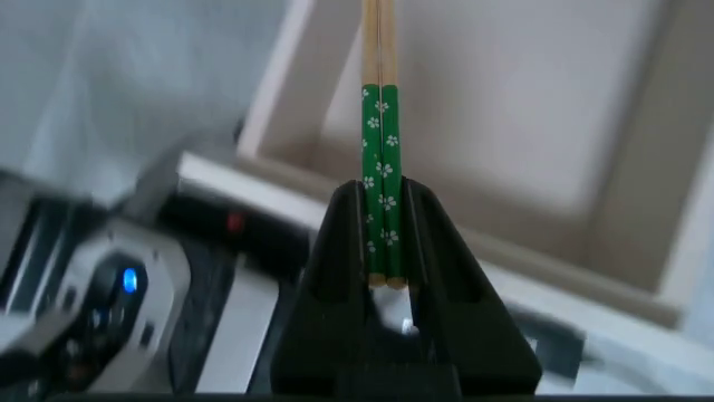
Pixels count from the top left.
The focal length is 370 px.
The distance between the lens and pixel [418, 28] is 16.3 in.
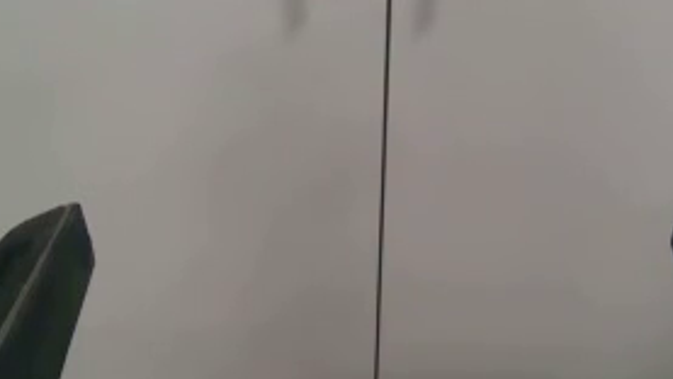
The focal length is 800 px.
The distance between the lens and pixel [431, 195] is 22.3 in.
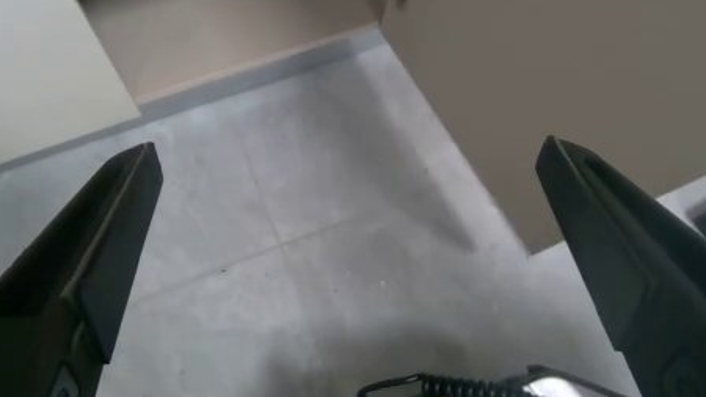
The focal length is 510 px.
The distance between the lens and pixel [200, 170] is 30.1 in.
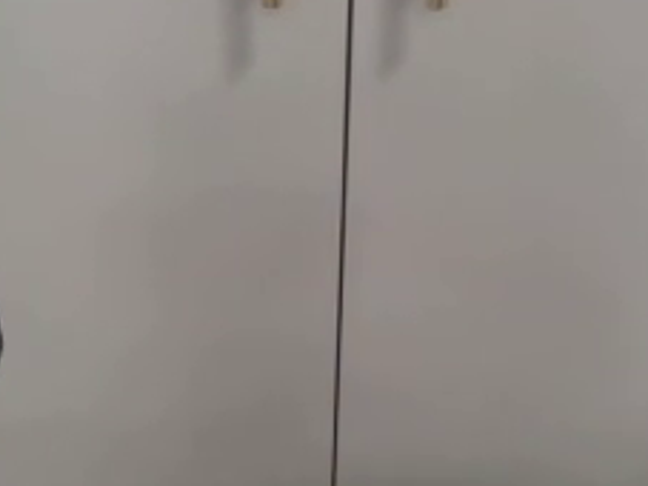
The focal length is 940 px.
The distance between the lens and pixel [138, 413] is 25.1 in.
